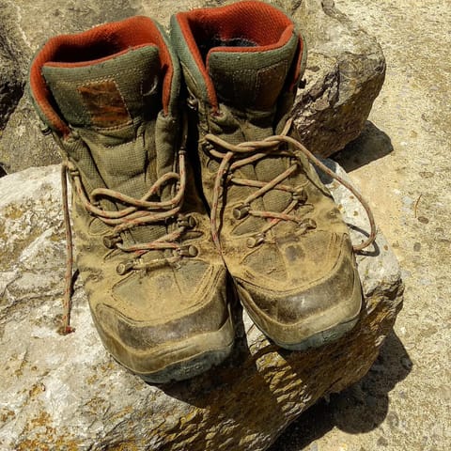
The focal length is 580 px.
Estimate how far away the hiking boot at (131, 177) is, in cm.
41.0
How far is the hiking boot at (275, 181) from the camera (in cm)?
43.2
